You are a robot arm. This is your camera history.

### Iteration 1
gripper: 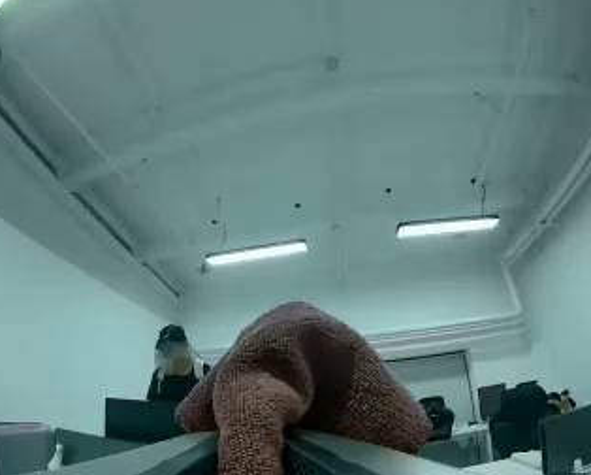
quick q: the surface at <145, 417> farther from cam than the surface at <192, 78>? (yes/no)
no

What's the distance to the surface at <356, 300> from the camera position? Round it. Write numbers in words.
four hundred centimetres

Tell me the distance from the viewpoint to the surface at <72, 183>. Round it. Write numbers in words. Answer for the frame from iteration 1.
two hundred fifty-nine centimetres

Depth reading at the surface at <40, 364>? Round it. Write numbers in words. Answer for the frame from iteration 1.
one hundred sixty-nine centimetres


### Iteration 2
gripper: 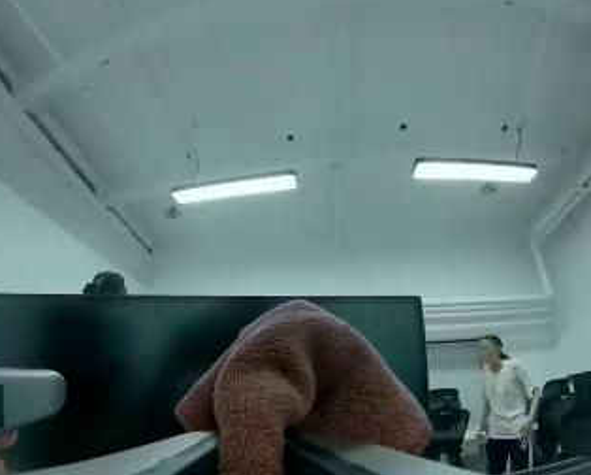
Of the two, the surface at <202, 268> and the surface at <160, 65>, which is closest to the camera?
the surface at <160, 65>

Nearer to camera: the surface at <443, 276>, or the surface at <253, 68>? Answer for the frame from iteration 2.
the surface at <253, 68>

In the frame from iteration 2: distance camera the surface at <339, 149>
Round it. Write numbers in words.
two hundred eighty-three centimetres

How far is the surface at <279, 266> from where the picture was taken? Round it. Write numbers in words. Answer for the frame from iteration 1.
four hundred thirty-seven centimetres

